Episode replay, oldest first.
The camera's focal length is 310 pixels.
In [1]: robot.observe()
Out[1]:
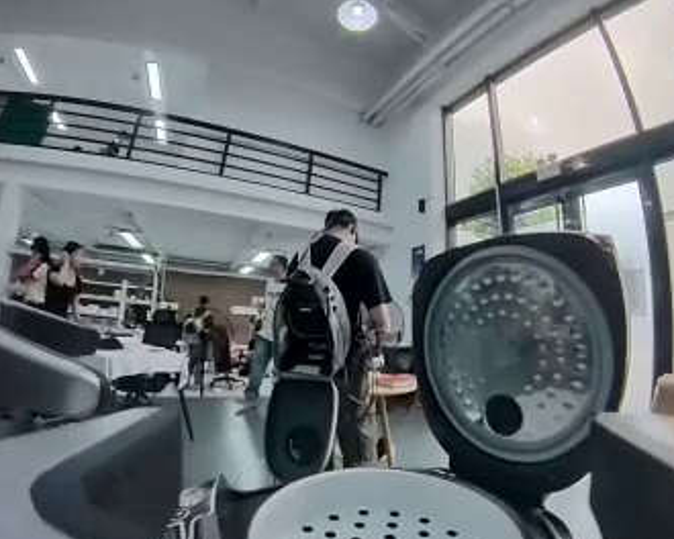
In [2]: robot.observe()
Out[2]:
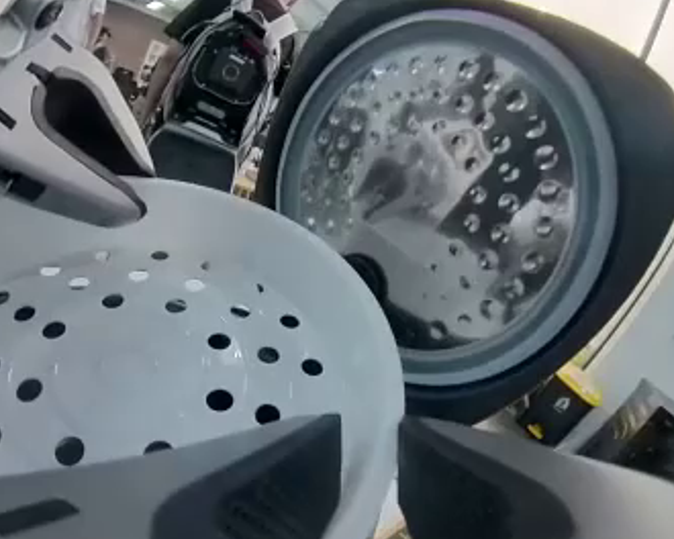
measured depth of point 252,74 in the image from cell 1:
4.5 metres
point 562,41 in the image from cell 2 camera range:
0.1 metres
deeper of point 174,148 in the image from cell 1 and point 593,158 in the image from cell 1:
point 174,148 in the image from cell 1
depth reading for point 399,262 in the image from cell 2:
0.2 metres
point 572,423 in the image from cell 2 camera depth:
1.6 metres
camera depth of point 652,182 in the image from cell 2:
0.1 metres
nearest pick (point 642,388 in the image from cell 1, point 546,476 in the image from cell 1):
point 546,476 in the image from cell 1
